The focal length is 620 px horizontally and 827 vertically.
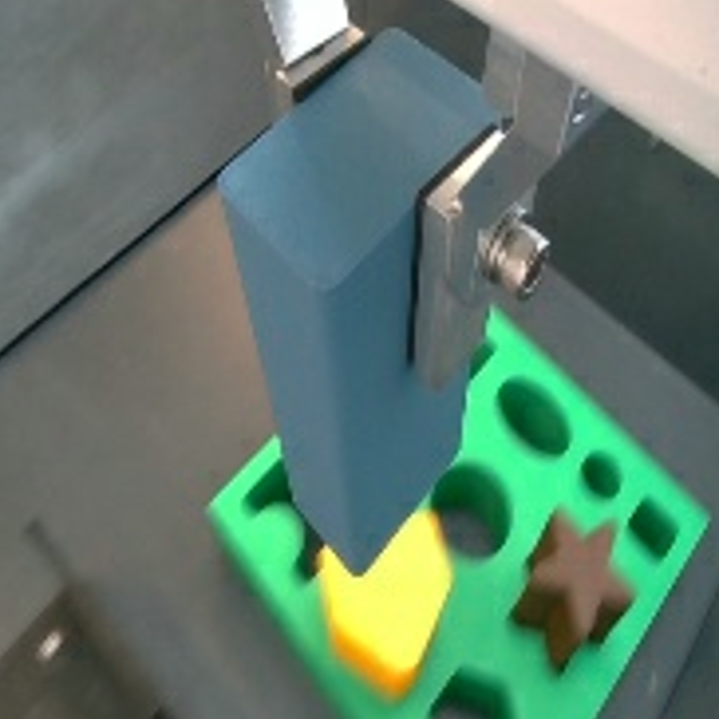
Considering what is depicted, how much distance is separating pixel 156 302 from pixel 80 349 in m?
0.067

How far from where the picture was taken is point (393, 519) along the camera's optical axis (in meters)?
0.196

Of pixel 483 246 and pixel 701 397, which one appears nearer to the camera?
pixel 483 246

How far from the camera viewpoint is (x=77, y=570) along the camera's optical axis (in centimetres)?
41.7

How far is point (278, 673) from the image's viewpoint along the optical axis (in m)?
0.390

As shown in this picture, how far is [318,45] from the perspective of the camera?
0.132 m

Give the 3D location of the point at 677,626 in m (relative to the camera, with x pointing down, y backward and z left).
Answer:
(0.136, -0.410, -0.216)

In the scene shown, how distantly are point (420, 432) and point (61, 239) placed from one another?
17.45 inches

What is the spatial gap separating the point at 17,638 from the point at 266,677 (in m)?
0.163

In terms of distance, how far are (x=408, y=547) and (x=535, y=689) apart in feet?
0.328

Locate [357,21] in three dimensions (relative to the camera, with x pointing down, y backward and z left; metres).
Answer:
(-0.239, -0.596, 0.002)

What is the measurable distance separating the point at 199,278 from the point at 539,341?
292 millimetres

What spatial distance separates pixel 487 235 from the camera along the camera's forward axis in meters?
0.112

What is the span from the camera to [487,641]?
353mm

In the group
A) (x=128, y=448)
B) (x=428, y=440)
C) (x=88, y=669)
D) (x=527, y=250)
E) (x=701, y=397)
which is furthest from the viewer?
(x=701, y=397)

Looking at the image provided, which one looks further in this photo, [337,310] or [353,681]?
[353,681]

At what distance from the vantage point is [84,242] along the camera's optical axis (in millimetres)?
527

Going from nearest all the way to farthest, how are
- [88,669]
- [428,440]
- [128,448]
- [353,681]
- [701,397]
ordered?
[428,440] → [353,681] → [88,669] → [128,448] → [701,397]

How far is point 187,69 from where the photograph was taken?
0.580 m

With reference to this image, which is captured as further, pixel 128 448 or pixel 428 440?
pixel 128 448

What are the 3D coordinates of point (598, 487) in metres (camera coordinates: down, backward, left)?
(0.068, -0.430, -0.168)

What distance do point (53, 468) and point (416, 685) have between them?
0.294m

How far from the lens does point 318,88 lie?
0.432ft
